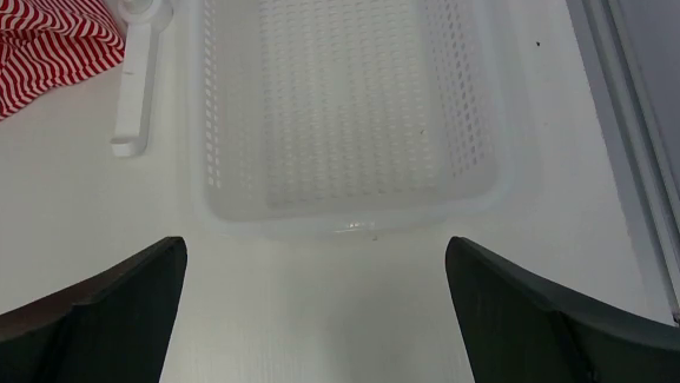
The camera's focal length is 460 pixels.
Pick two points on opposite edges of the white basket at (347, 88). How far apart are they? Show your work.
Real size: about 26.5 cm
Opposite edges: (189, 69), (499, 61)
Size in pixels = sqrt((499 - 189)^2 + (69 - 61)^2) = 310 px
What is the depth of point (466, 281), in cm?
13.3
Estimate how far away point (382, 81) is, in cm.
49.2
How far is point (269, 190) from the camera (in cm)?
47.6
